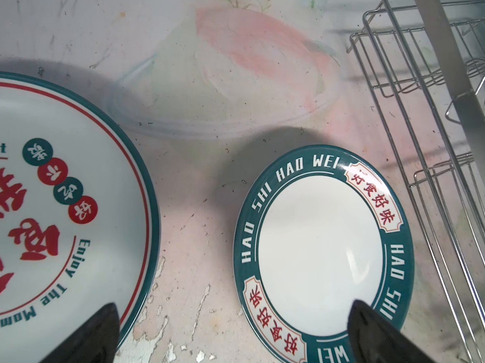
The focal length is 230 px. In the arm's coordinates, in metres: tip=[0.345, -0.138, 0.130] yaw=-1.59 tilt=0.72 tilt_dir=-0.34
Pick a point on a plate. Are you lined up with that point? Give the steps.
Plate: at (323, 242)
Spot straight below the gripper: (193, 268)
Error right in the image ≈ 0.134 m
Error up in the image ≈ 0.019 m
Image right, in the arm's axes = (cos(yaw), sin(yaw)) = (cos(-1.59), sin(-1.59)) = (-0.019, -1.000)
Image up, in the arm's axes = (-sin(yaw), cos(yaw)) = (1.000, -0.019)
Move = error right · image right + error up · image up = 0.134 · (-0.019, -1.000) + 0.019 · (1.000, -0.019) = (0.016, -0.134) m
Target = tip + move = (0.345, -0.138) + (0.016, -0.134) = (0.361, -0.272) m
Distance to move = √(0.016² + (-0.134)²) = 0.135 m
Lined up (within 0.02 m)? 0.135 ≥ 0.02, so no
